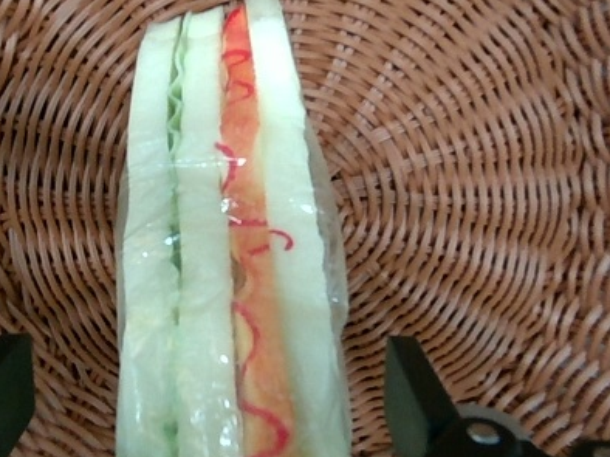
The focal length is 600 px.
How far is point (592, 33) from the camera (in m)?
0.20
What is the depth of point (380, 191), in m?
0.22
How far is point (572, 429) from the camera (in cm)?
20.7
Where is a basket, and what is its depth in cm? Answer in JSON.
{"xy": [502, 51], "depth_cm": 21.1}
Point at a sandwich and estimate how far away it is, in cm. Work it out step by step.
Position in the image: (231, 285)
Opposite edges: (121, 254), (341, 254)
Size in the image = 341 - 121 = 220 px
True size ≈ 5.2 cm
Depth = focal length · true size / size in the image = 600 · 5.2 / 220 = 14.2 cm
